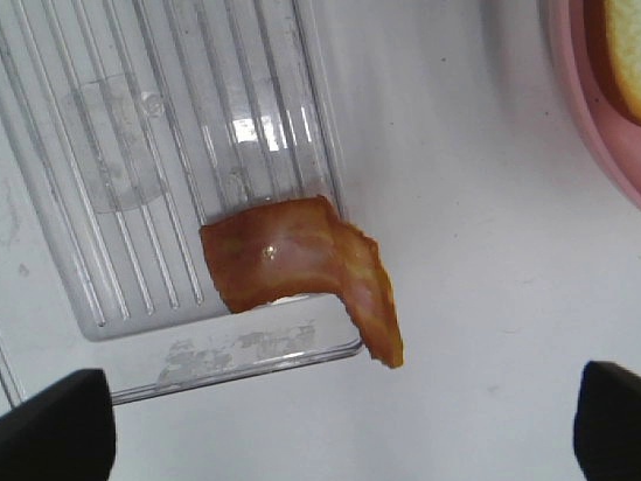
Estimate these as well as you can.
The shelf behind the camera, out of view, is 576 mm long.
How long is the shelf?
576 mm
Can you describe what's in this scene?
A reddish-brown strip that looks like bacon lies across the end of a clear, ridged tray on a white surface, with one end hanging over the tray's edge. Part of a pink dish holding something yellow shows at the top right. Two dark gripper fingers come in at the bottom left and bottom right.
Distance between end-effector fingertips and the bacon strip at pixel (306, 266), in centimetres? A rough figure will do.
Approximately 13 cm.
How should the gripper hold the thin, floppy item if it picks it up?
Gently, with a light pinch
